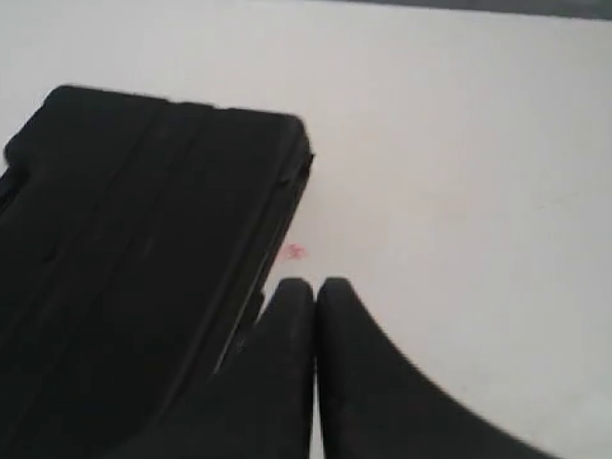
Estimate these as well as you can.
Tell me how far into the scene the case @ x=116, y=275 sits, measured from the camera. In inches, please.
14.7 inches
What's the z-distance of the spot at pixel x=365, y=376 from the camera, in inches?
3.2 inches
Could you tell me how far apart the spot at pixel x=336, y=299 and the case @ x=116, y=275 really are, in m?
0.292 meters
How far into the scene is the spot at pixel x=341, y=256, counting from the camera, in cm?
43.4 centimeters
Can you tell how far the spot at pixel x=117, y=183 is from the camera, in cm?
41.7 centimeters
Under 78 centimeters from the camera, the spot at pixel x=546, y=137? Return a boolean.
true
